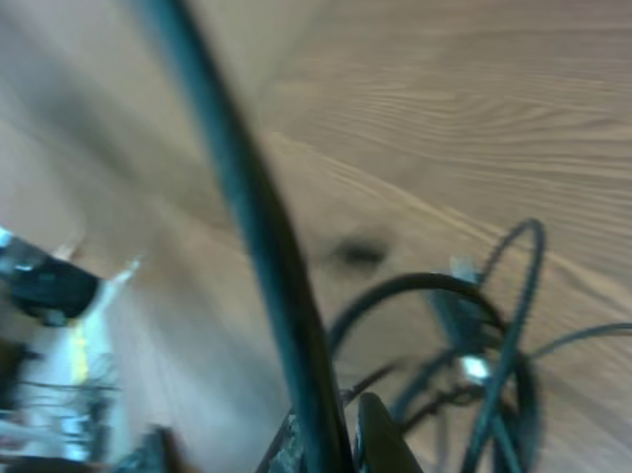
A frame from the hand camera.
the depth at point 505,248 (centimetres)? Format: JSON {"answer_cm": 38}
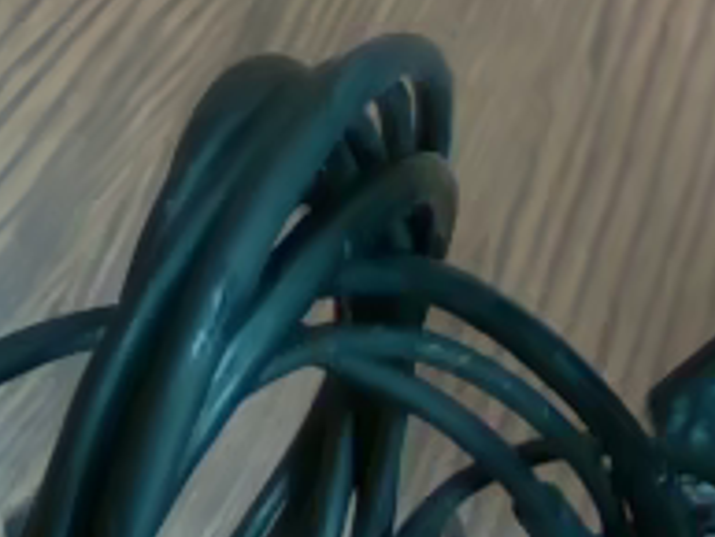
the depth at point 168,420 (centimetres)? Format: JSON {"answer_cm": 8}
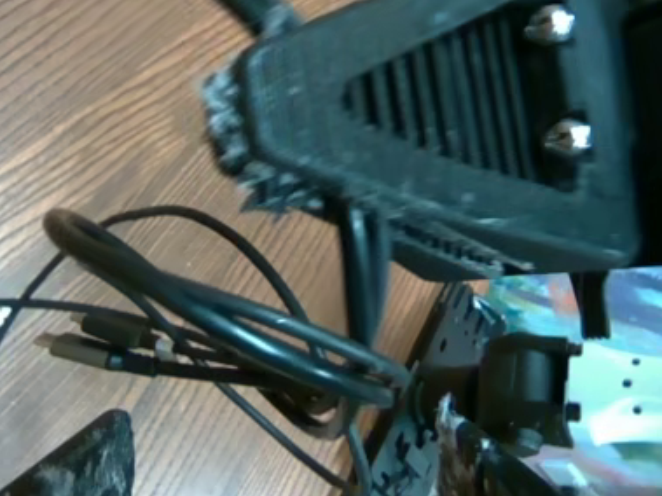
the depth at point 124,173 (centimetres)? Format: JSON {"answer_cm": 43}
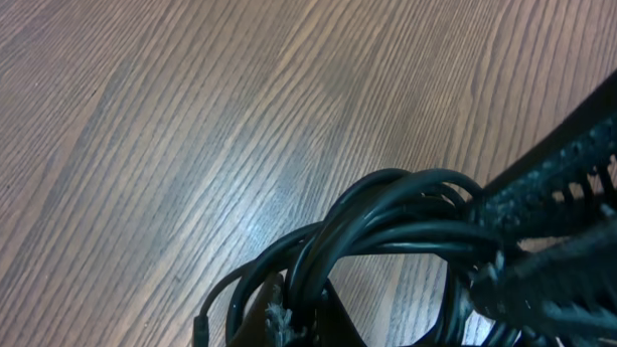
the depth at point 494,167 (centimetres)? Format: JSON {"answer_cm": 27}
